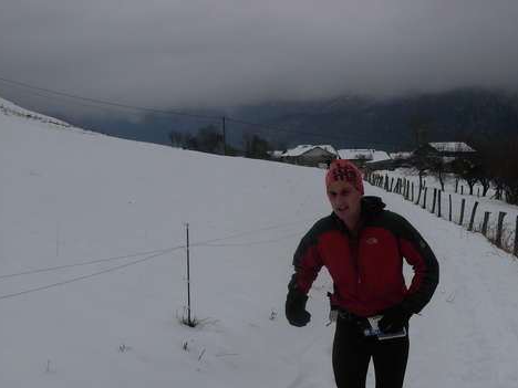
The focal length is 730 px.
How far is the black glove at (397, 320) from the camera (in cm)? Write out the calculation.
Edges: (380, 319), (409, 319)
Physical size ≈ 13.9 cm
Size in pixels = 409 − 380 = 29 px
Distance = focal length × physical size / size in pixels = 730 × 13.9 / 29 = 349.9 cm
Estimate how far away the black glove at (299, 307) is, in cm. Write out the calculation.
Edges: (294, 288), (300, 327)
Physical size ≈ 18.4 cm
Size in pixels = √((300 − 294)² + (327 − 288)²) = 39 px
Distance = focal length × physical size / size in pixels = 730 × 18.4 / 39 = 344.4 cm
